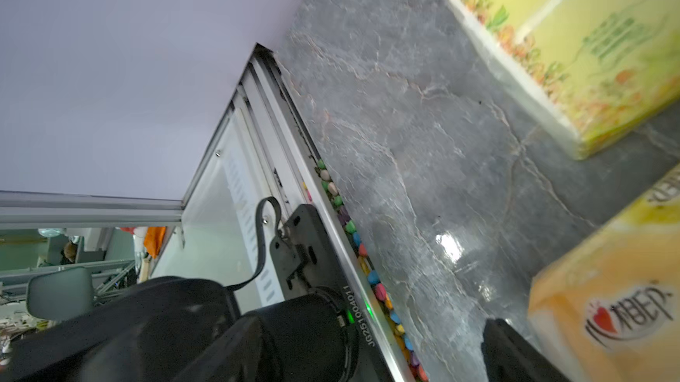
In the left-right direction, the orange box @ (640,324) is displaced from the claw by 3.4 inches right.
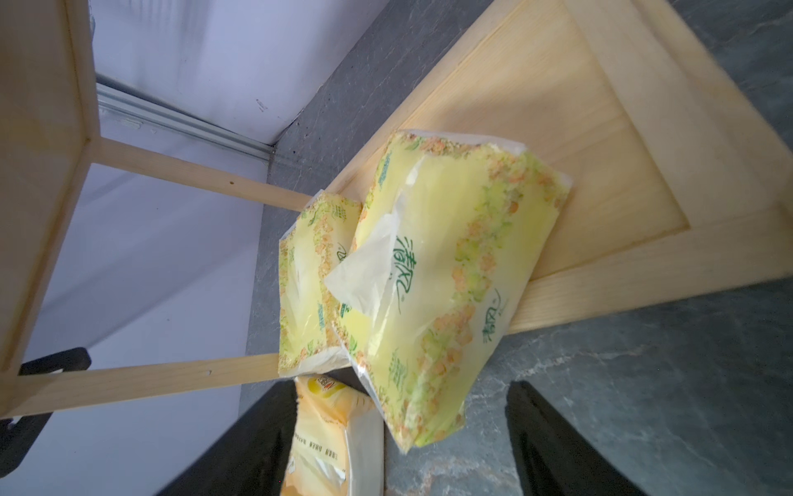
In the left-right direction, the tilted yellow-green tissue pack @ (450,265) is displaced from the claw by 0.8 inches right.
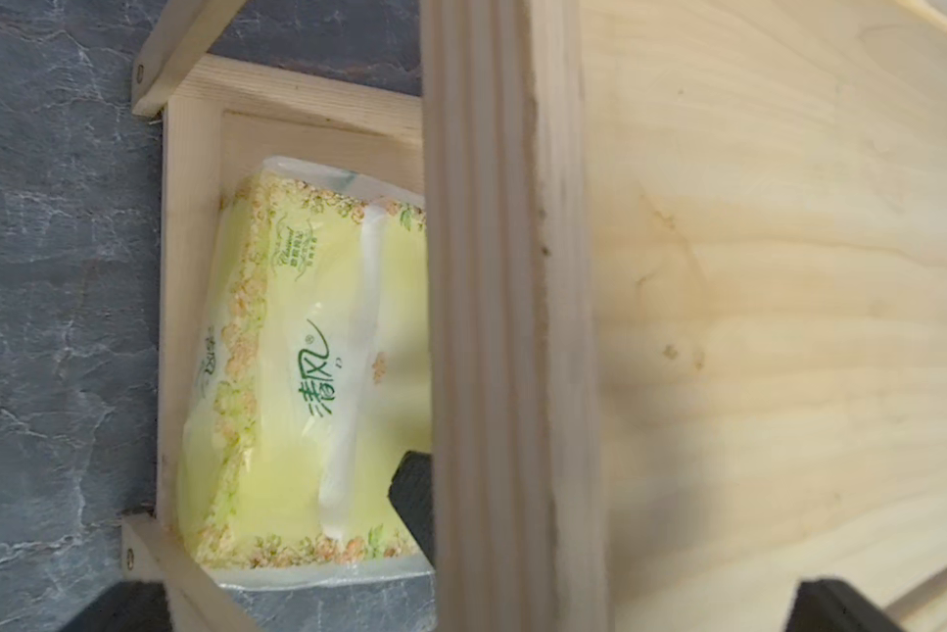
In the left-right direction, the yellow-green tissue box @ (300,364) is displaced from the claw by 2.3 inches left.
